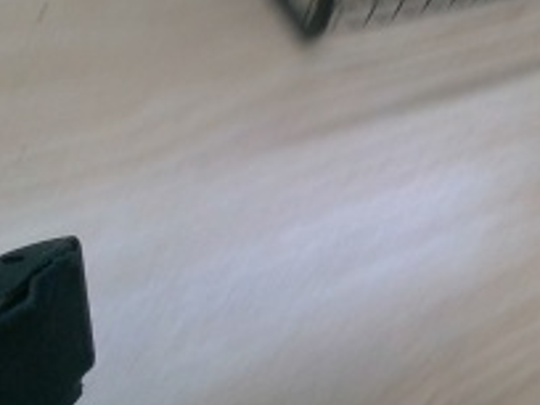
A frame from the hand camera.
What's the camera depth reading for pixel (194, 48)? -> 7.6in
If I'm looking through this camera, how far away is pixel (170, 244)? -> 5.9in
Is it the case that pixel (440, 213) is closer to the camera than pixel (96, 17)? -> yes
distance from camera to pixel (469, 93)? -> 7.8in
Pixel (403, 197): less than 4in from camera? -> no
